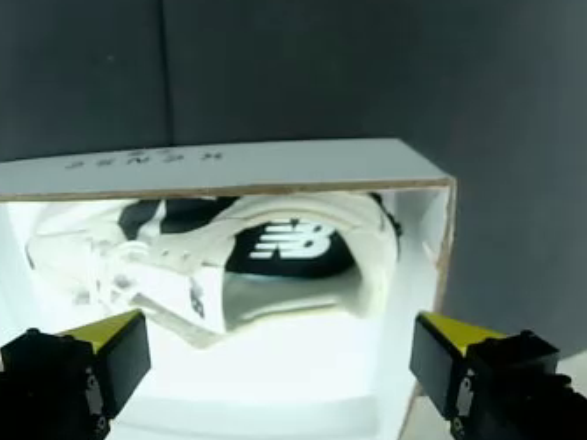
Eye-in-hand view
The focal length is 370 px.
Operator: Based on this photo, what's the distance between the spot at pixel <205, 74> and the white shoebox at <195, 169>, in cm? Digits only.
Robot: 9
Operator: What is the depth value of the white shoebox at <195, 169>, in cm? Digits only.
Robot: 21
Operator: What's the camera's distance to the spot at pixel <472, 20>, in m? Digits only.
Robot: 0.23
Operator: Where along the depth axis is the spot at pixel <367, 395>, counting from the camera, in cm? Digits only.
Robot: 38
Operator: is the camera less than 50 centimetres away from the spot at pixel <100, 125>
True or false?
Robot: True.
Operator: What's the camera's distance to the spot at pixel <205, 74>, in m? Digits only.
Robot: 0.25
